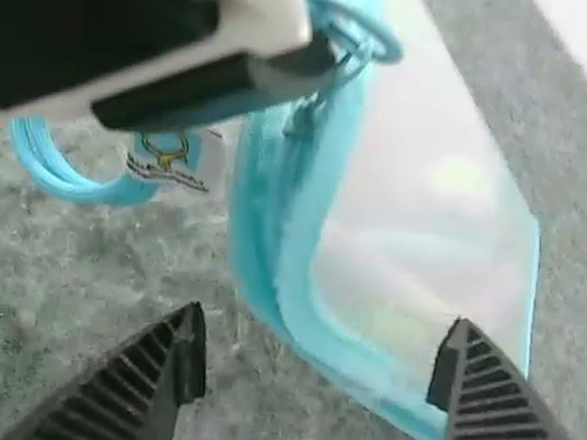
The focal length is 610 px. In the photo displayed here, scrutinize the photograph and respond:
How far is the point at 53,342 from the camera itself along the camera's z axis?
0.680 ft

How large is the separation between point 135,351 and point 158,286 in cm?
12.2

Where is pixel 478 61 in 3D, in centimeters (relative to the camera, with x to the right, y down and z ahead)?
(11.3, -9.7, 37.9)

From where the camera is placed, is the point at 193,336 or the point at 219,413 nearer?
the point at 193,336

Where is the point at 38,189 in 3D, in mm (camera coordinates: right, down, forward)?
(-96, -11, 225)

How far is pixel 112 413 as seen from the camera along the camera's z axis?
94 mm

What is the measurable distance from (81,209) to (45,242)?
0.061 ft

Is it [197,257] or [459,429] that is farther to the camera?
[197,257]

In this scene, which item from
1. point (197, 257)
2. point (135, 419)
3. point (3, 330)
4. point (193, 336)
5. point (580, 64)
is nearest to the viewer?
point (135, 419)

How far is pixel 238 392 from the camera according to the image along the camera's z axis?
0.23 meters

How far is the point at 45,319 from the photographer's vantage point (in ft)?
0.69

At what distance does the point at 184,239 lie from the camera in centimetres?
24.1

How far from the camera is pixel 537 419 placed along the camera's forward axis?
96 millimetres

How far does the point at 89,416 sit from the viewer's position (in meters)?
0.09

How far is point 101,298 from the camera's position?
0.720 feet

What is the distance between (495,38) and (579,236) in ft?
0.45

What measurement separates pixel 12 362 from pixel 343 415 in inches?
4.91

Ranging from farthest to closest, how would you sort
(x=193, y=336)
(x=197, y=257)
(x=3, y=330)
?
(x=197, y=257) → (x=3, y=330) → (x=193, y=336)

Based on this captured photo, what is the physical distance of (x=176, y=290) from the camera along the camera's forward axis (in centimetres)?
23.2

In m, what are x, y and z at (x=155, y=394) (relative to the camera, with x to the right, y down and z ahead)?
(-0.023, 0.030, 0.102)

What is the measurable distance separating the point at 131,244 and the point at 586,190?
27.3cm
